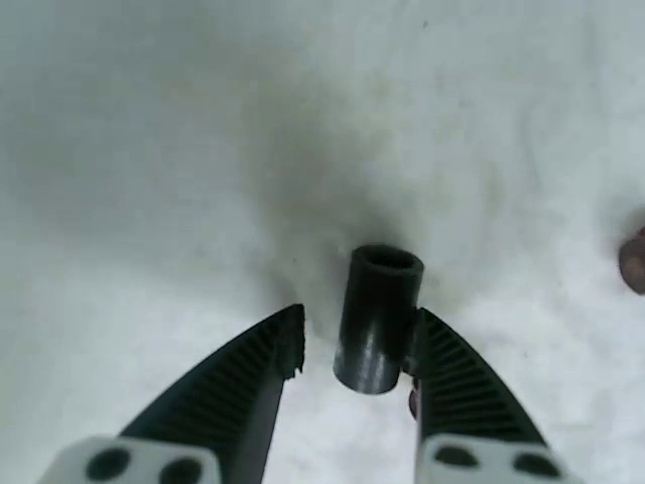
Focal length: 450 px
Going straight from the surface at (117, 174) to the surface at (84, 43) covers 0.03 metres.
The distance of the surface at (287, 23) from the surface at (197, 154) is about 0.04 metres.
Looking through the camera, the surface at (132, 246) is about 0.13 metres away.
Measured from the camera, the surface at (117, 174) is 0.12 metres away.
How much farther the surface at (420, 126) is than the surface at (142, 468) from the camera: 0.05 metres.
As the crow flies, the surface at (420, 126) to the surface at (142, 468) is 0.10 metres.
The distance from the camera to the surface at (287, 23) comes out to 0.11 metres.
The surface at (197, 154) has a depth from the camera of 0.12 metres.
